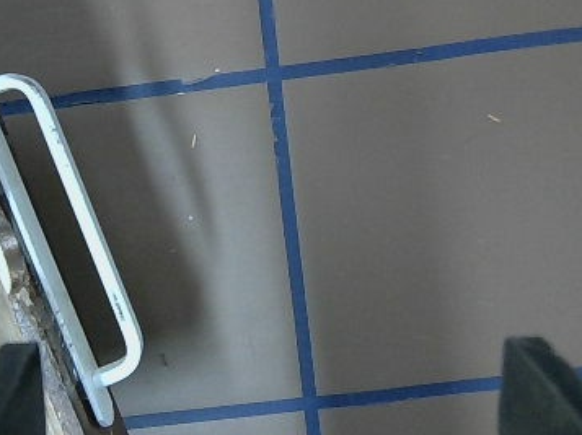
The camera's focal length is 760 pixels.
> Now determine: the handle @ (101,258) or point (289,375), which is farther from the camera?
The more distant is point (289,375).
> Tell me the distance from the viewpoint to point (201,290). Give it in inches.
The depth is 21.3 in.
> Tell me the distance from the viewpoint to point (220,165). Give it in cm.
Close to 52.8 cm.
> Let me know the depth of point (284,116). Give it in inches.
The camera is 20.7 in from point (284,116).
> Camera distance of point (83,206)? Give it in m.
It's about 0.370 m away.
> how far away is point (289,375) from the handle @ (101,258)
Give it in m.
About 0.223 m.
